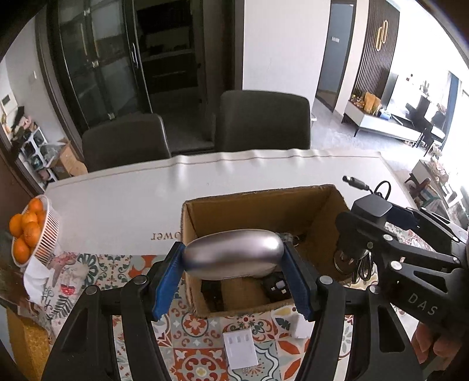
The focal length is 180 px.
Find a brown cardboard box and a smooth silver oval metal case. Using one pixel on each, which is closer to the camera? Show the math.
Brown cardboard box: pixel (308, 210), depth ≈ 30.3 cm
Smooth silver oval metal case: pixel (243, 251), depth ≈ 9.4 cm
Compare the depths: 9.4 < 30.3
Answer: smooth silver oval metal case
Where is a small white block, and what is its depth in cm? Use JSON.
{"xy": [240, 347], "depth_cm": 22.6}
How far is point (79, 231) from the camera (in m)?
0.362
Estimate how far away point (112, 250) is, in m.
0.340
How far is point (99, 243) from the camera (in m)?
0.347
